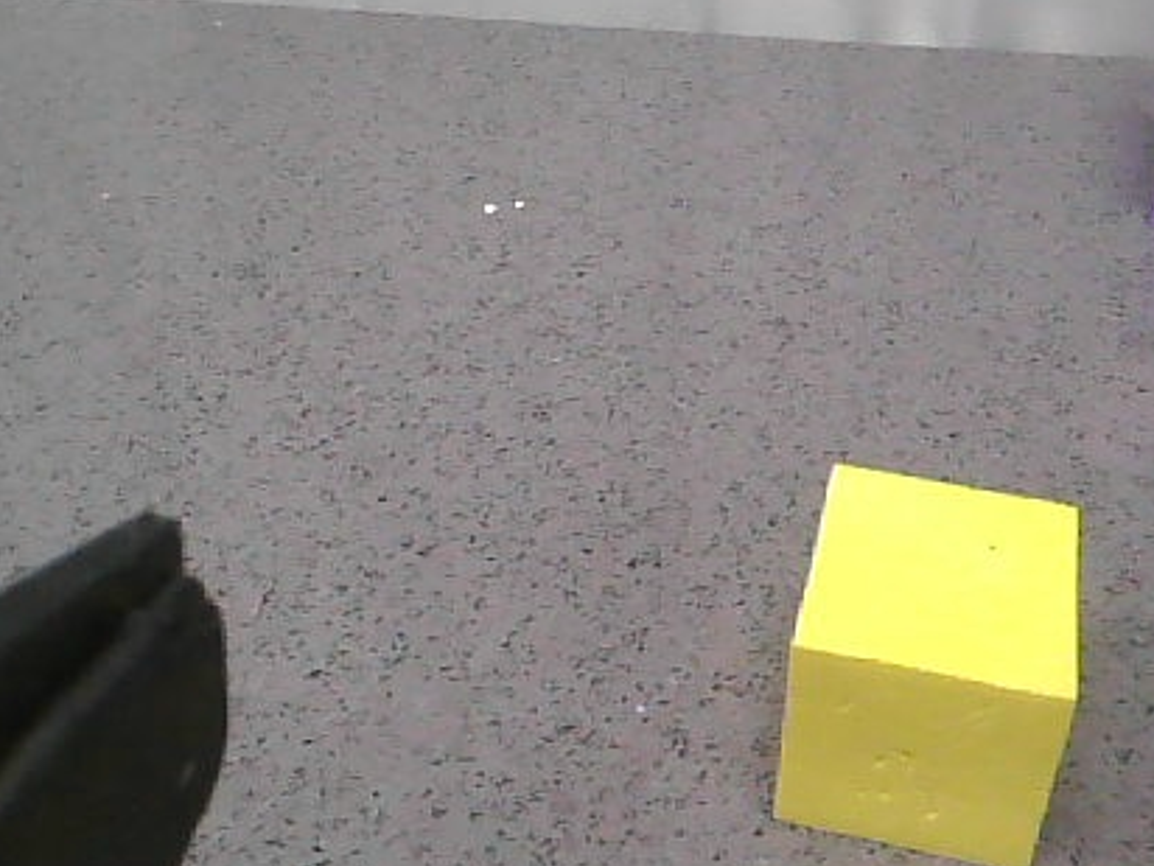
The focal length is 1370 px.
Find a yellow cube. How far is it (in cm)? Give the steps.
Position in the image: (934, 671)
Edge pixels: (897, 842), (974, 489)
Apparent span = √((974 - 897)² + (842 - 489)²) = 361 px
Real span ≈ 8.3 cm
Depth = focal length · real span / apparent span = 1370 · 8.3 / 361 = 31.5 cm
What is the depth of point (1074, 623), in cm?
30.0
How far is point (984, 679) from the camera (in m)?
0.286
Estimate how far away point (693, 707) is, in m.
0.353
